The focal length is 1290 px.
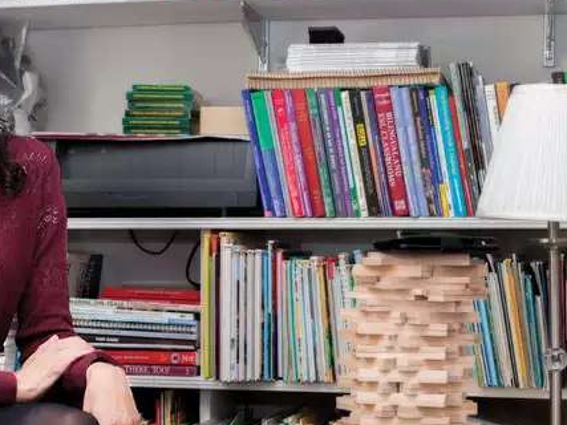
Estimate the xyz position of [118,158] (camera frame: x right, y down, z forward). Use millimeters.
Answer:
(-335, -109, 2607)

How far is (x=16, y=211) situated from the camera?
1903mm

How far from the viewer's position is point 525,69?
278cm

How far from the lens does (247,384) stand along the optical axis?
2567mm

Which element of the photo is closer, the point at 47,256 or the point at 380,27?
the point at 47,256

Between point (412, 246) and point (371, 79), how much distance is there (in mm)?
726

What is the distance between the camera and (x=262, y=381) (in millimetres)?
2565

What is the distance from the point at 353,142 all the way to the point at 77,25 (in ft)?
2.53

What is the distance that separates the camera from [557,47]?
277 cm

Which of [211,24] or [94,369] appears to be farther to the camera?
[211,24]

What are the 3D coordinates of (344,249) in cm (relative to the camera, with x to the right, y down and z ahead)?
(13, 8, 285)

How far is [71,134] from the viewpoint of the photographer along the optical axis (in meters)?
2.61

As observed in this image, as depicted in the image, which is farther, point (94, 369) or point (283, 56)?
point (283, 56)

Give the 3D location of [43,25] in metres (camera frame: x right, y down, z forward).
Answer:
(-0.55, -0.42, 2.91)

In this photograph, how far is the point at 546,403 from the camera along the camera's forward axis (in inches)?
106

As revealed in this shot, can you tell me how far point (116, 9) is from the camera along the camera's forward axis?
2715 mm

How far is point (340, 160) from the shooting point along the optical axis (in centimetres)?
255

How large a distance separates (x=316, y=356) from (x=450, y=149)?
482 millimetres

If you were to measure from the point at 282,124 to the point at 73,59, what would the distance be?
64cm

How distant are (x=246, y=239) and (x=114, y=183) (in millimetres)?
310

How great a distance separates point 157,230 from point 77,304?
0.32 meters
